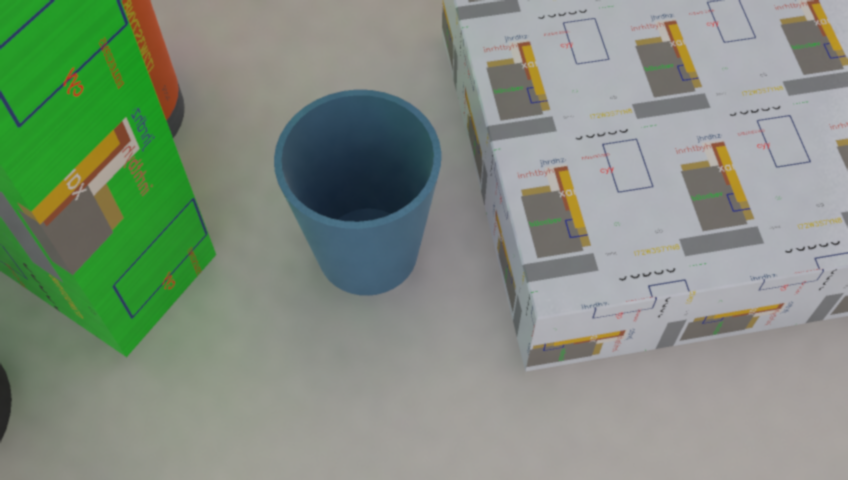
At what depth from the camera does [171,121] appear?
489 millimetres

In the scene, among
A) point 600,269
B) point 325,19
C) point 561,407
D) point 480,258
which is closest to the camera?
point 600,269

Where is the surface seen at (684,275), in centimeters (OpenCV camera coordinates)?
(10.1, 1.4, 40.0)

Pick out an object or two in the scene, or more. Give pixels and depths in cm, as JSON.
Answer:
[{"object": "cup", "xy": [359, 181], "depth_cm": 45.7}]

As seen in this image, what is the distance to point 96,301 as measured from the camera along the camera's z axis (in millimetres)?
397

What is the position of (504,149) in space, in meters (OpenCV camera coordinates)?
(0.034, -0.038, 0.429)

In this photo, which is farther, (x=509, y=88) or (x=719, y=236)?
(x=509, y=88)

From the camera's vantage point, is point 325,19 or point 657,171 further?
point 325,19

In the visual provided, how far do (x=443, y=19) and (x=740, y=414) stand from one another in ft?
0.777

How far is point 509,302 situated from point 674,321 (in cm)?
7.2

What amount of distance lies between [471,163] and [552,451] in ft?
0.475

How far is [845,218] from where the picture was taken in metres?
0.412

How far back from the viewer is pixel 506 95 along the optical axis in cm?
44.3

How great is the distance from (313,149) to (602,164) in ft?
0.394

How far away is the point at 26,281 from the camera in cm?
44.2

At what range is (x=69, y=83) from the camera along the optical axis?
1.047 ft

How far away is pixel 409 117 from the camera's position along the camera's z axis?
0.414 m

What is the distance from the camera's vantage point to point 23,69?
0.980 ft
